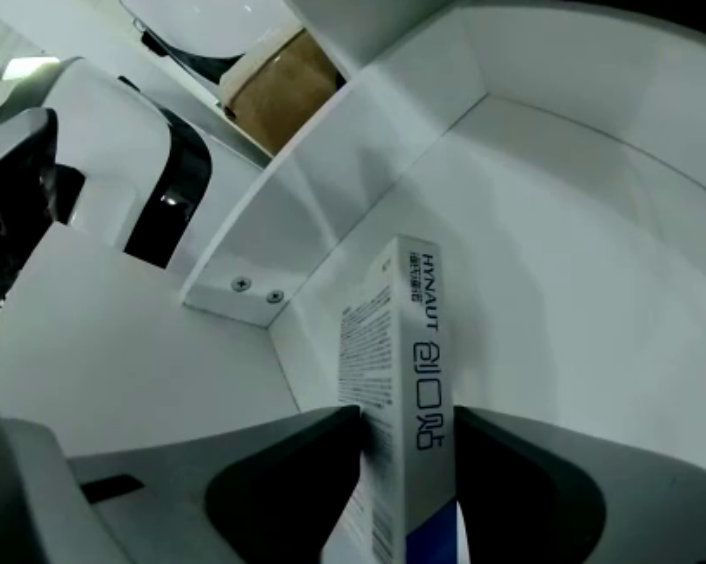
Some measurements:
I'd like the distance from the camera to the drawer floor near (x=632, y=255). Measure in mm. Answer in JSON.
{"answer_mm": 84}
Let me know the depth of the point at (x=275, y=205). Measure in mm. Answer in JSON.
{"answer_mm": 170}
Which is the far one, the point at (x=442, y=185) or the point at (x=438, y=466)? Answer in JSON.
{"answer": "point at (x=442, y=185)"}
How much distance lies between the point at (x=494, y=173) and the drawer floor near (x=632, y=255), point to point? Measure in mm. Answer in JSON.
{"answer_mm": 97}
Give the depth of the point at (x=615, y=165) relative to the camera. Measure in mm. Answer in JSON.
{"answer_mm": 98}
